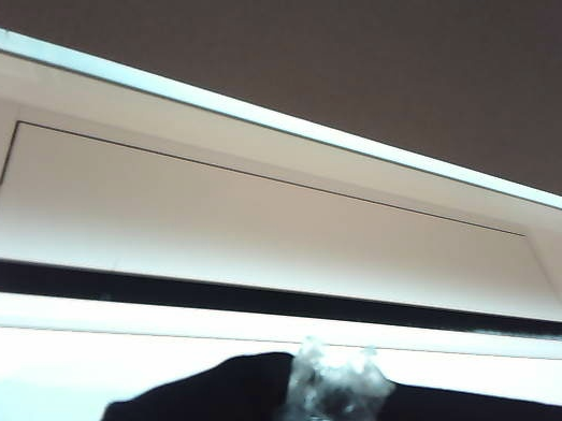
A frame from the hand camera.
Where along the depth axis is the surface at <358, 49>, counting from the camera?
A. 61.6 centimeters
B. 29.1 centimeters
B.
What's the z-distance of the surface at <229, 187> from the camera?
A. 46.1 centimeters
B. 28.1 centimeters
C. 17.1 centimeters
B.
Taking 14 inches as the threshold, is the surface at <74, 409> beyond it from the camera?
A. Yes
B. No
B.
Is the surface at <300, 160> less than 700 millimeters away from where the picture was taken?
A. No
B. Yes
B.
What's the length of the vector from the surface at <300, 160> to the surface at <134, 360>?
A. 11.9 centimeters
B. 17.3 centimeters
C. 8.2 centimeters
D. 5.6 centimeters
B.
